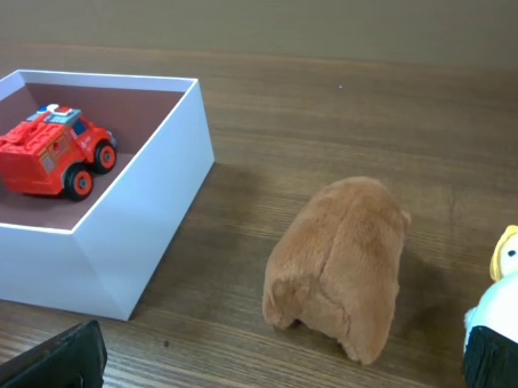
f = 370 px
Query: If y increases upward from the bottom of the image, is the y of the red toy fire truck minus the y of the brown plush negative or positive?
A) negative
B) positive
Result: B)
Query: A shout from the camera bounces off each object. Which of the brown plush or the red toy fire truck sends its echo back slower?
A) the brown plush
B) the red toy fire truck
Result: B)
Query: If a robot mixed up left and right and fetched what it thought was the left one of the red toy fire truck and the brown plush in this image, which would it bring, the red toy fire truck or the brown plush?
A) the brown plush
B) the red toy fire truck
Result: A)
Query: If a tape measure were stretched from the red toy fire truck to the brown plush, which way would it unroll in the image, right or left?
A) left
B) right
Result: B)
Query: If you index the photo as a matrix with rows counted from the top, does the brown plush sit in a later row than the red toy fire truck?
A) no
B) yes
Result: B)
